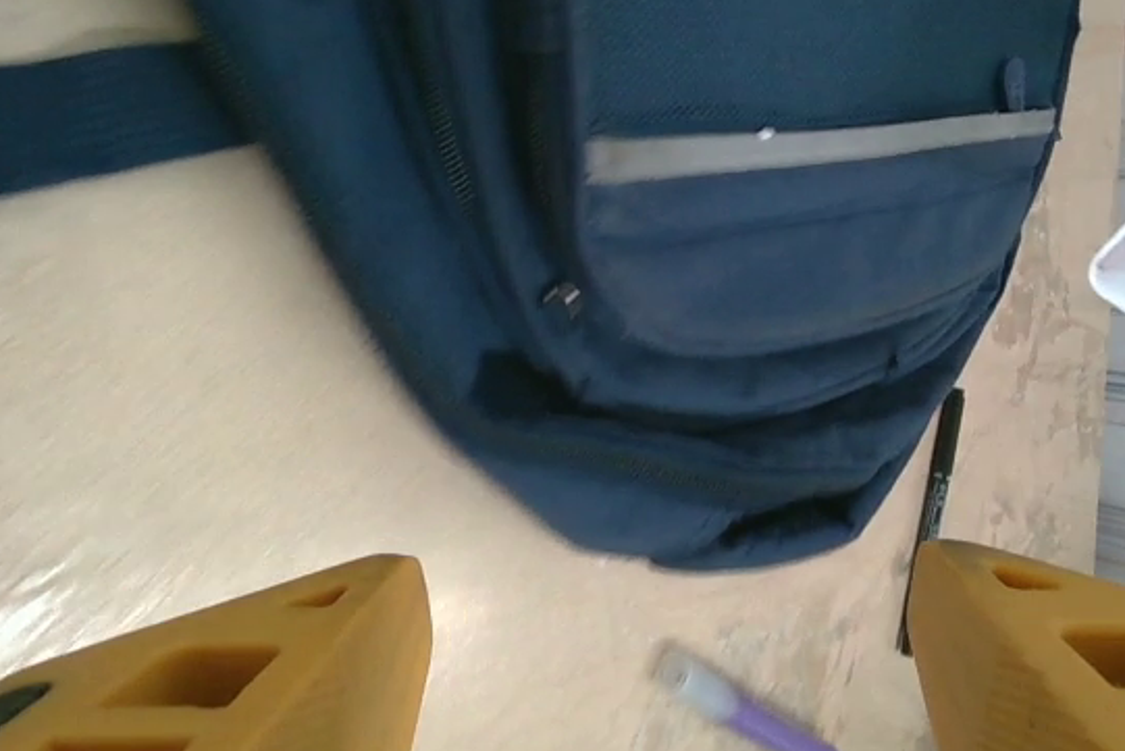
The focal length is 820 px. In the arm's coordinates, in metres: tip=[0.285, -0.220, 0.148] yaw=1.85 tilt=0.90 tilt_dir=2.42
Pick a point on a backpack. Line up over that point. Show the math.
Backpack: pixel (789, 44)
Going straight down, the gripper lands at: (249, 435)
Gap right in the image ≈ 0.111 m
Gap up in the image ≈ 0.096 m
Image right, in the arm's axes = (cos(yaw), sin(yaw)) = (cos(1.85), sin(1.85)) = (-0.276, 0.961)
Image up, in the arm's axes = (-sin(yaw), cos(yaw)) = (-0.961, -0.276)
Move = gap right × image right + gap up × image up = 0.111 × (-0.276, 0.961) + 0.096 × (-0.961, -0.276) = (-0.123, 0.080) m
New position = tip + move = (0.285, -0.220) + (-0.123, 0.080) = (0.162, -0.140) m
Length of the move = √((-0.123)² + 0.080²) = 0.147 m
Lined up before the move (within 0.02 m)? 0.147 ≥ 0.02, so no
